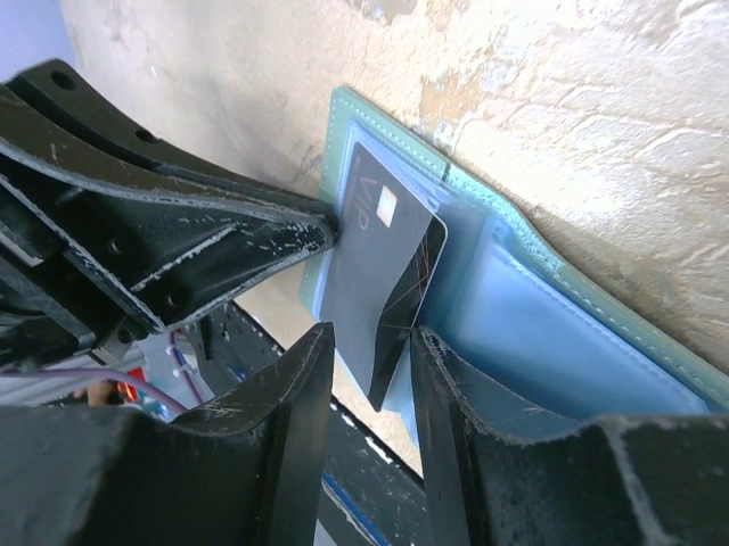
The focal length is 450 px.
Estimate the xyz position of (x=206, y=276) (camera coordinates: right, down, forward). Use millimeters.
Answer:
(-67, -1, 180)

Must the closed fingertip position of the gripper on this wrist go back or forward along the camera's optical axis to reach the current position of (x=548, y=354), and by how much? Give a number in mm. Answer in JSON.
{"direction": "back", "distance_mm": 37}

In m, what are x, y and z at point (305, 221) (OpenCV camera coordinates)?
(-0.025, -0.021, 0.163)

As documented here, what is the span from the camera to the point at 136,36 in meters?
0.309

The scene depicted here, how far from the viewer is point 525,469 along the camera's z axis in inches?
1.80

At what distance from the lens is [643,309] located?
9.9cm

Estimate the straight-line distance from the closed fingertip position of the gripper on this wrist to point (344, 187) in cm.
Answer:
5.5

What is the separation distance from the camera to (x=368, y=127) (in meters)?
0.147

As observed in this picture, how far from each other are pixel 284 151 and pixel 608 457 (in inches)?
7.45

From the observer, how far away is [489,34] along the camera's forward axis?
107mm

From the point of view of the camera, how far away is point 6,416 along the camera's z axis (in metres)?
0.034

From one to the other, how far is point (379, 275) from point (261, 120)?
105mm

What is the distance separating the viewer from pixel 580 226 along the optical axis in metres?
0.104

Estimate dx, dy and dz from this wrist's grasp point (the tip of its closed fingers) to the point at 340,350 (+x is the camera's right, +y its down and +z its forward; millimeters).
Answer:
(-13, 12, 43)

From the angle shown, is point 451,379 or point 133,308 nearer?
point 451,379

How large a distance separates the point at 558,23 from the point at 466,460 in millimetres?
90

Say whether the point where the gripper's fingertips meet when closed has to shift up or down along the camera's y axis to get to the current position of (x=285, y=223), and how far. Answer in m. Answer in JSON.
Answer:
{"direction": "up", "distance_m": 0.038}

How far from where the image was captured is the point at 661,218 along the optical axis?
3.55 inches

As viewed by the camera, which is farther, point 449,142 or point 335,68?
point 335,68

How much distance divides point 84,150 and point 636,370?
17.6 cm

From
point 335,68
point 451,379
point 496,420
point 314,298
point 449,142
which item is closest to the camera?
point 496,420

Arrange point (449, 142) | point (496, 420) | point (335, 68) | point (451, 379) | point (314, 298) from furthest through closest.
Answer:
point (314, 298) > point (335, 68) > point (449, 142) > point (451, 379) > point (496, 420)

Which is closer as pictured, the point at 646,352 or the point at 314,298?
the point at 646,352

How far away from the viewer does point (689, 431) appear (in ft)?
0.108

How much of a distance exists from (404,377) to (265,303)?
0.428ft

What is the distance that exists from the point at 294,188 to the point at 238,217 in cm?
4.5

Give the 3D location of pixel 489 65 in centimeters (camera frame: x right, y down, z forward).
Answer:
(2.8, -5.3, 10.9)
